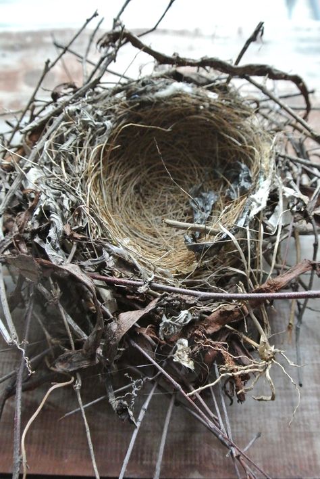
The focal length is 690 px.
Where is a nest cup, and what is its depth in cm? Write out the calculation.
Position in the image: (176, 174)
Opposite edges: (149, 272), (200, 87)
Size in the image = √((200 − 149)² + (272 − 87)²) = 192 px
Physical size ≈ 8.8 cm
Depth = focal length × physical size ÷ size in the image = 690 × 8.8 ÷ 192 = 31.6 cm
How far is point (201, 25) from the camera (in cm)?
39.3
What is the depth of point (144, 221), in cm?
32.5
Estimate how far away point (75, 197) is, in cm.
28.0
